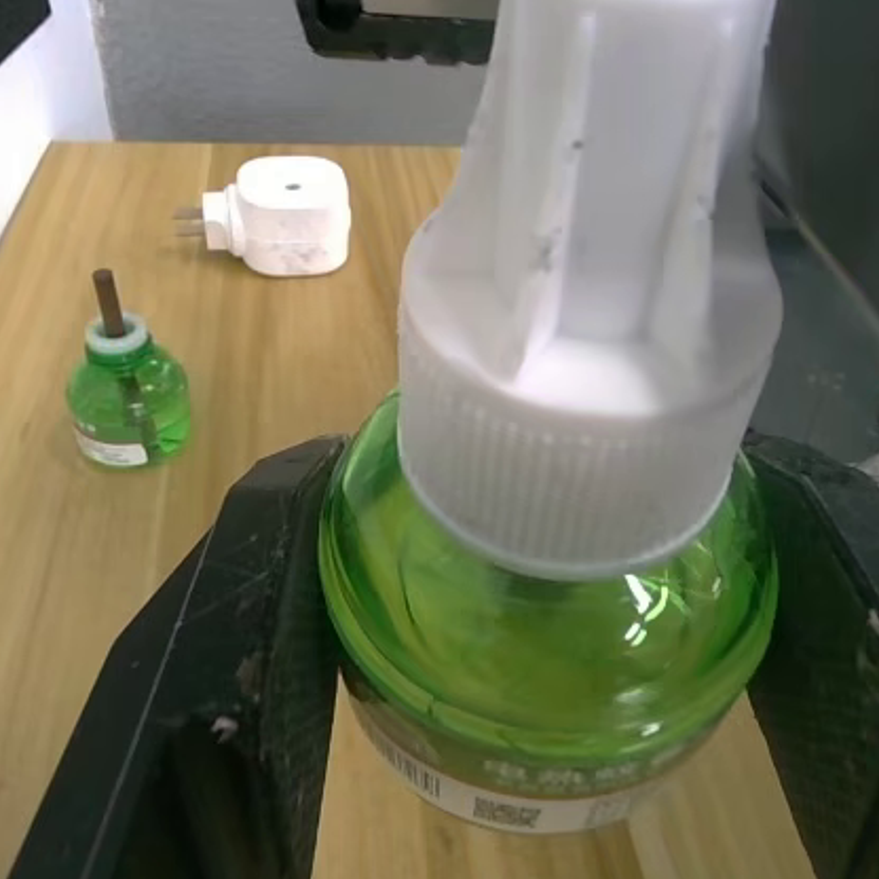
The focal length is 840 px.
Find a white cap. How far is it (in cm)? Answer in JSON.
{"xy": [592, 241], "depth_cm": 5.3}
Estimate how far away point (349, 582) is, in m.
0.070
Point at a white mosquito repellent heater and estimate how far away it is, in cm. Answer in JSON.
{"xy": [277, 216], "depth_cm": 37.9}
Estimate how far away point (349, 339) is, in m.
0.373
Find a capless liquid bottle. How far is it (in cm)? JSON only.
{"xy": [123, 391], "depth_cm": 28.0}
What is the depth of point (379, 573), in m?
0.069
